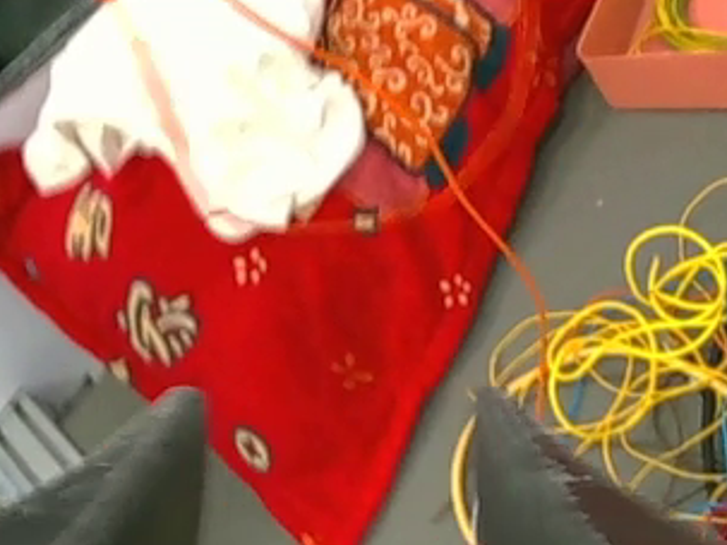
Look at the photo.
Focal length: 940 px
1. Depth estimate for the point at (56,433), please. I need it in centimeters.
83.9 cm
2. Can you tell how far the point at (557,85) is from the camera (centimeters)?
68.4 cm
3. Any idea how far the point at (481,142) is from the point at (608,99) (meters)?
0.104 m
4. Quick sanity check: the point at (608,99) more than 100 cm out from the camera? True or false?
false
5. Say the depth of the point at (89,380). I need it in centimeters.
88.1 cm
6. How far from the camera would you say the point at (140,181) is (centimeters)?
67.4 cm
